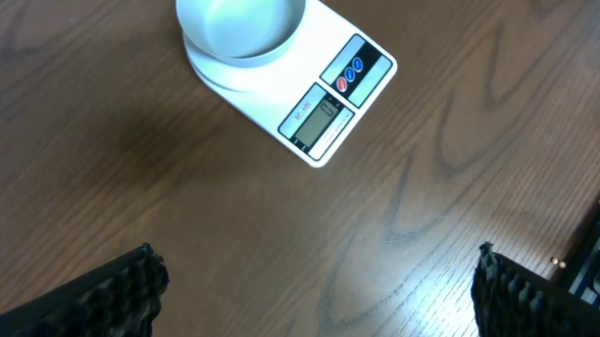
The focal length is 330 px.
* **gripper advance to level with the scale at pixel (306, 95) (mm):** 276
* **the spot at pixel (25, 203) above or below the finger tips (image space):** above
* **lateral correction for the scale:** left
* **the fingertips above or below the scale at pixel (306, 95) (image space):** below
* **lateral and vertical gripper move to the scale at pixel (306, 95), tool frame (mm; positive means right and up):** [-17, -29]
